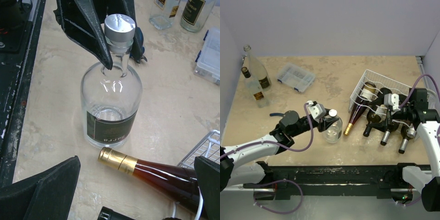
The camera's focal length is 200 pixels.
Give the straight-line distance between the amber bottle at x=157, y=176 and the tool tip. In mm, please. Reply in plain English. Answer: The gap between the jaw tips and the amber bottle at x=157, y=176 is about 183 mm.
